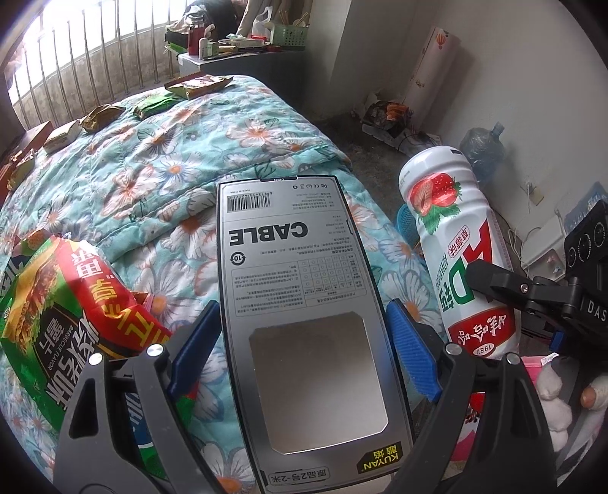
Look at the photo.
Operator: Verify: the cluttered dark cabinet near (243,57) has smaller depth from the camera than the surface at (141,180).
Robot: No.
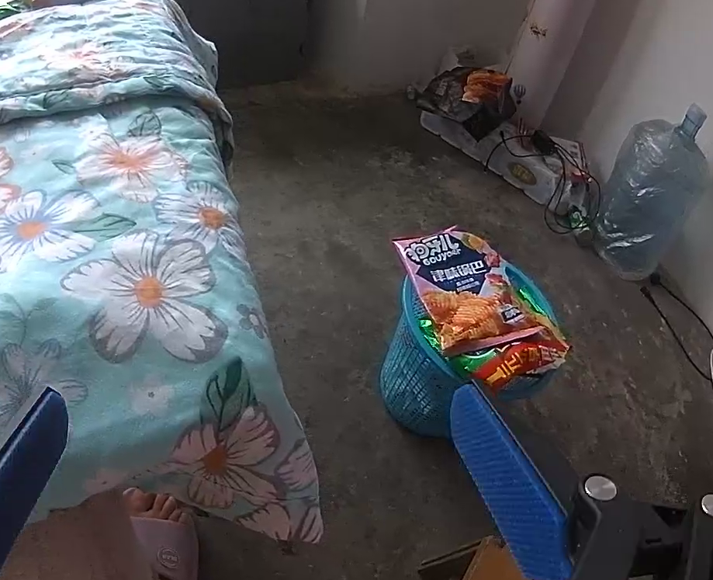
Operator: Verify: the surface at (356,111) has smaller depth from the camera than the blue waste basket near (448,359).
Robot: No.
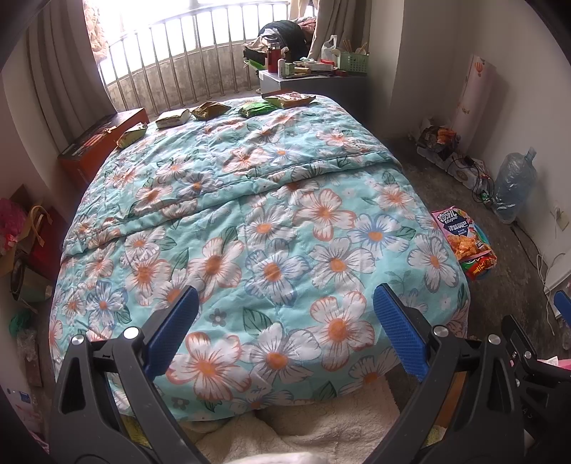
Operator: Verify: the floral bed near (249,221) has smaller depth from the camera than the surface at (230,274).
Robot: No.
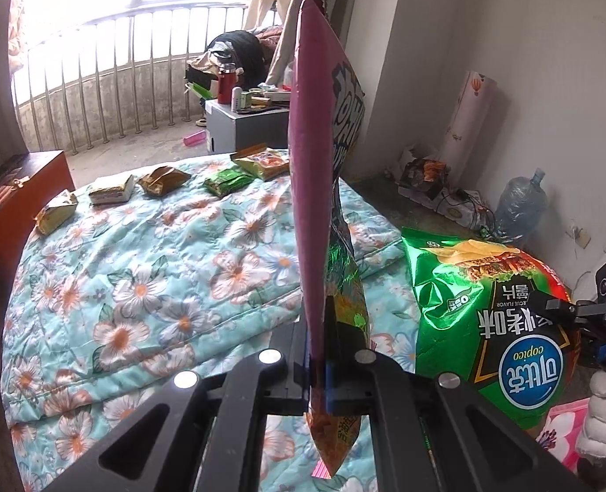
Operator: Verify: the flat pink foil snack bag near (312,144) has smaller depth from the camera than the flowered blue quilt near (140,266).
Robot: Yes.
